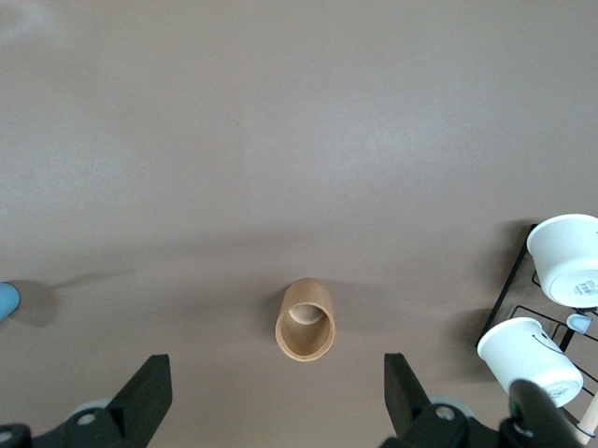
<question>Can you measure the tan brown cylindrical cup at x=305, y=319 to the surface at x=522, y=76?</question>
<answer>504 millimeters.</answer>
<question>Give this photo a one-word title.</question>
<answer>Cups</answer>
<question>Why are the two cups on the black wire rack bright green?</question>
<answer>They aren't green; the two cups on the black wire rack are white.</answer>
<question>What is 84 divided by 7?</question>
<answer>84 divided by 7 is 12.</answer>
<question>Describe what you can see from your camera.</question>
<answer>A tan cylindrical cup lies on its side on a plain greyish surface, with its open end towards me. On the right, two white cups are on a black wire rack, and a rounded blue object pokes in at the left edge. My dark gripper fingers show along the bottom.</answer>
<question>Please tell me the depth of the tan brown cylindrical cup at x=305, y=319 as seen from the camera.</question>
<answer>588 millimeters.</answer>
